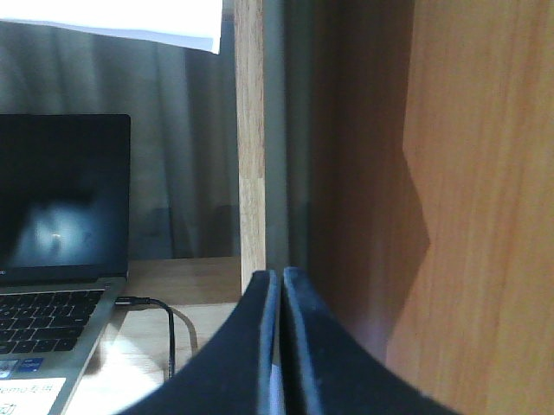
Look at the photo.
Measured from the fingertips, the paper @ (23,397) is 0.339 meters away.
